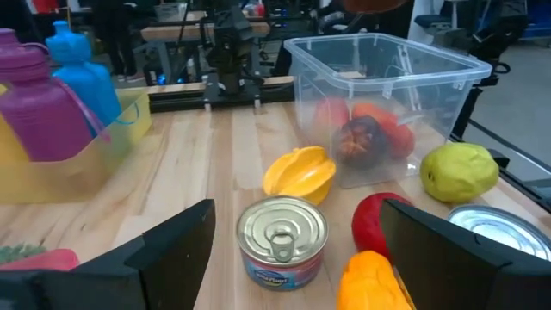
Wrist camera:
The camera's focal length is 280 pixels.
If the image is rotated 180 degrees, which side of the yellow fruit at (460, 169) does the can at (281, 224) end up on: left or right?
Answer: right
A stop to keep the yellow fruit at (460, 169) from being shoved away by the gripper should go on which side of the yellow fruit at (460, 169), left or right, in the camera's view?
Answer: right
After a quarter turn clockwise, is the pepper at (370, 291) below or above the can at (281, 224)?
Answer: below
